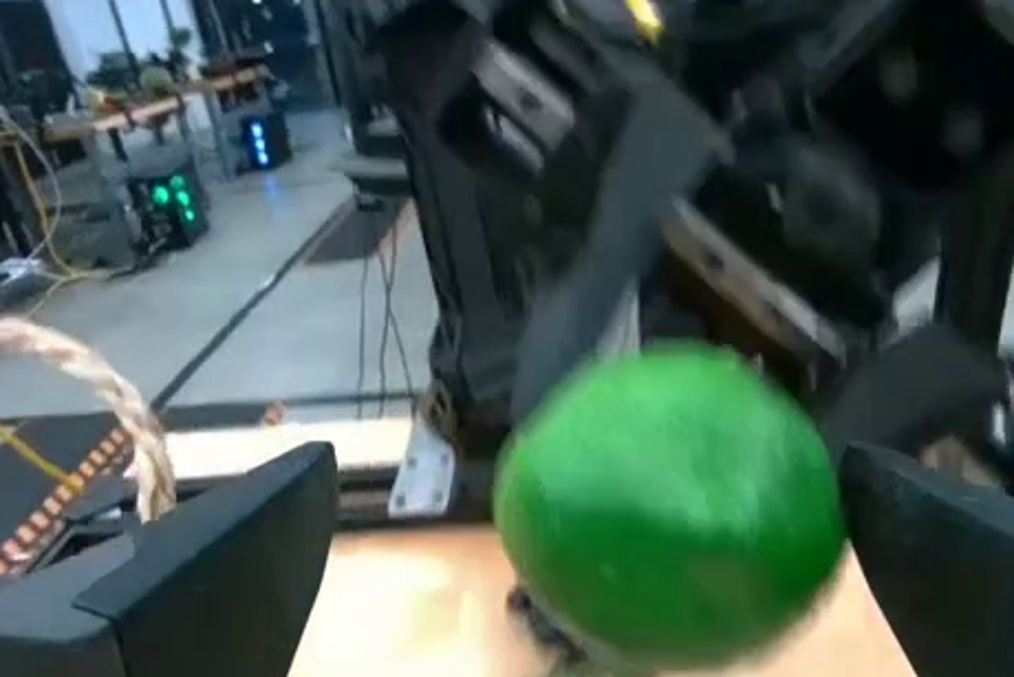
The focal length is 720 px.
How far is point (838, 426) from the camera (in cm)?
14.7
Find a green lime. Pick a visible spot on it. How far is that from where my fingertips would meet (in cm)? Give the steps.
Where the fingertips would meet: at (583, 484), depth: about 11.0 cm
Green lime: at (673, 534), depth: about 8.9 cm
Ahead = object depth - fingertip depth = 8.9 - 11.0 = -2.1 cm
Right of the fingertips: about 0.9 cm
Down from the fingertips: about 0.3 cm
Distance = sqrt(ahead^2 + right^2 + down^2) = sqrt((-2.1)^2 + 0.9^2 + 0.3^2) = 2.3 cm
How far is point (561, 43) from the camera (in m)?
0.178
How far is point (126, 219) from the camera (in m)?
4.338
